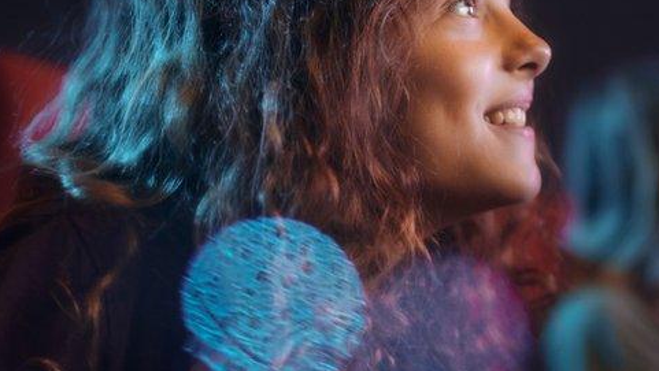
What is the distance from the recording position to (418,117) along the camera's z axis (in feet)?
2.37

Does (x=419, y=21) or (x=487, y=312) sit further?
(x=487, y=312)

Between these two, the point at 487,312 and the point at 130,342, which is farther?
the point at 487,312

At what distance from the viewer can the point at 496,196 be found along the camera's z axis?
715mm

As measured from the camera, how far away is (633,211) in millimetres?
1383

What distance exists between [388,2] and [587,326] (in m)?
0.67

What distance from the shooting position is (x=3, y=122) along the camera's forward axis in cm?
90

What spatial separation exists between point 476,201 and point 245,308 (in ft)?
0.54

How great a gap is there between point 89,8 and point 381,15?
0.28 m

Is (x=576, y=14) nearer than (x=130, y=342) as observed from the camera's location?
No

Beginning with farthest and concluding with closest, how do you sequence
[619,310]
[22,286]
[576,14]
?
1. [576,14]
2. [619,310]
3. [22,286]

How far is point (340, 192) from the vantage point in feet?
2.41

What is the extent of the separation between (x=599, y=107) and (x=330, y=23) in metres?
0.82

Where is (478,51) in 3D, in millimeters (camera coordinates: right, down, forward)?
(96, -86, 703)

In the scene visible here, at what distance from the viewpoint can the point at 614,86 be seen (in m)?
1.51

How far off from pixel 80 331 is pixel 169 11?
254mm

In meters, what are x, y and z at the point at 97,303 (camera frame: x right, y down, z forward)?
(-0.13, 0.07, 0.65)

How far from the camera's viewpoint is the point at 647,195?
4.53 ft

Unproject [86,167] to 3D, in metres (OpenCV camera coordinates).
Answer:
(-0.16, -0.01, 0.73)

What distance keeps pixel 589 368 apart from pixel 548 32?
684 millimetres

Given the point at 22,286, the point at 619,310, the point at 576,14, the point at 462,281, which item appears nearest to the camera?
the point at 22,286

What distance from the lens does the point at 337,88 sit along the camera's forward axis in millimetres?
737

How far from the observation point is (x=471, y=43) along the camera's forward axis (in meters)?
0.71
